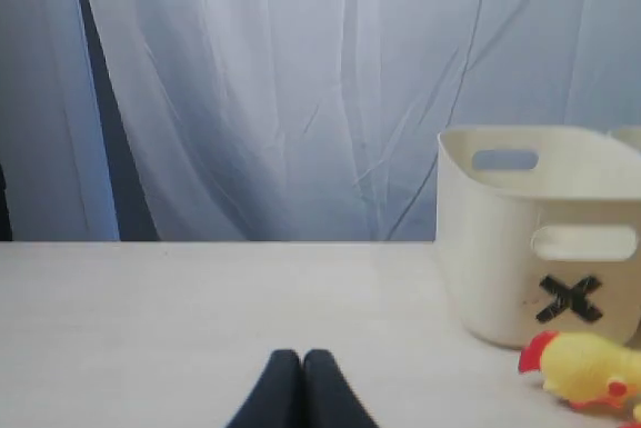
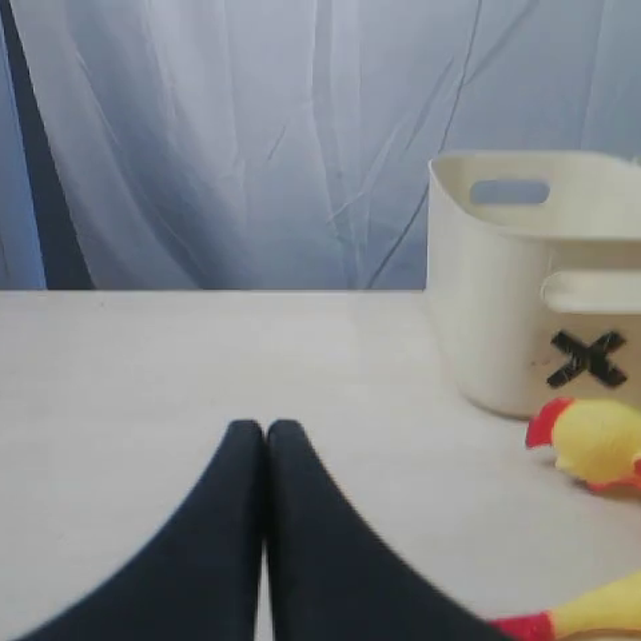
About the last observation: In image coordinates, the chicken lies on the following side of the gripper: right.
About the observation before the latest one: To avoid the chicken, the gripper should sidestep left.
